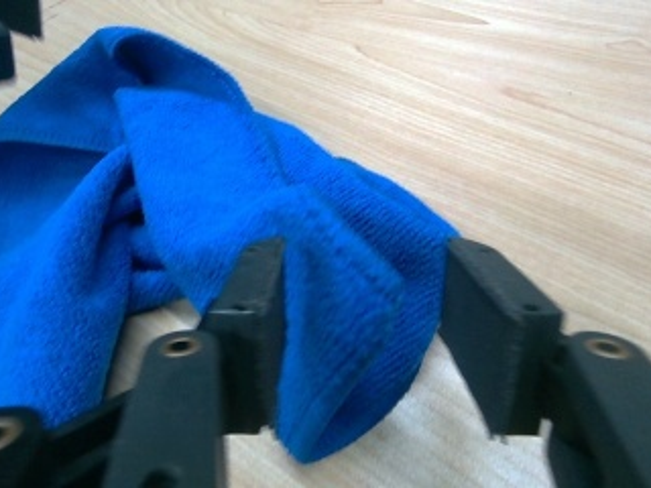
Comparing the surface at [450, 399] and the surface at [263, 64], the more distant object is the surface at [263, 64].
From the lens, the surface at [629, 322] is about 13.9 centimeters away.
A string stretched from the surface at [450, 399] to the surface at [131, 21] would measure 34.5 centimeters.
